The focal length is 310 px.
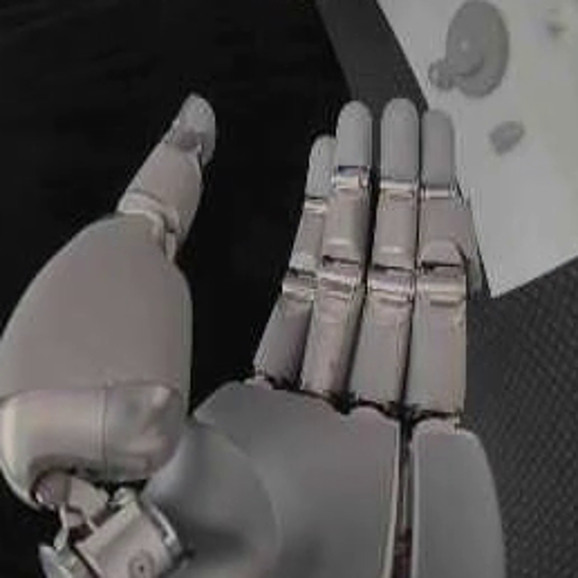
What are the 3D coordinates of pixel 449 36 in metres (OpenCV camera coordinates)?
(0.133, -0.147, 0.188)

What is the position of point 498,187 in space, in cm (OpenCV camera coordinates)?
(16.4, -5.4, 20.3)

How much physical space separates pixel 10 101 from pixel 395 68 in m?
1.221

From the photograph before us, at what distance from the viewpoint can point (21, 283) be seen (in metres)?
0.561

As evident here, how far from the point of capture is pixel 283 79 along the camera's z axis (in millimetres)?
843

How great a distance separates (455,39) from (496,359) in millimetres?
208

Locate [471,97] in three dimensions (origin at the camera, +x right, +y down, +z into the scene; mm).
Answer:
(147, -109, 196)

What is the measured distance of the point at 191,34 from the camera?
2.879 ft

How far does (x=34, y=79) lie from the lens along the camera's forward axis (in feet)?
2.386

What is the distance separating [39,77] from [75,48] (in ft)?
0.551

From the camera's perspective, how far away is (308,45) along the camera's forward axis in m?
0.928

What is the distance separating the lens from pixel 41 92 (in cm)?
71.8

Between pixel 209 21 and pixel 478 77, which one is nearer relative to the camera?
pixel 478 77

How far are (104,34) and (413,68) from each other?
3.772 feet

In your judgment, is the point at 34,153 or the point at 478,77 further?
the point at 34,153

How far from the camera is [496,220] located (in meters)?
0.211

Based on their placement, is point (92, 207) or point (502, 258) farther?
point (92, 207)

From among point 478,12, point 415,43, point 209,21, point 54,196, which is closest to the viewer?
point 478,12

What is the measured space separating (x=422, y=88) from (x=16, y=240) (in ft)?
3.041

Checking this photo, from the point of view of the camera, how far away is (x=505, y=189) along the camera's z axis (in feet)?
0.644

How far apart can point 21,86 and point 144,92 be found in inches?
21.24

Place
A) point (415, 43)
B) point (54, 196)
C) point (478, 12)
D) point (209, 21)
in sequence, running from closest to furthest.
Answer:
point (478, 12) < point (415, 43) < point (54, 196) < point (209, 21)

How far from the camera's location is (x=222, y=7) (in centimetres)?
94.3
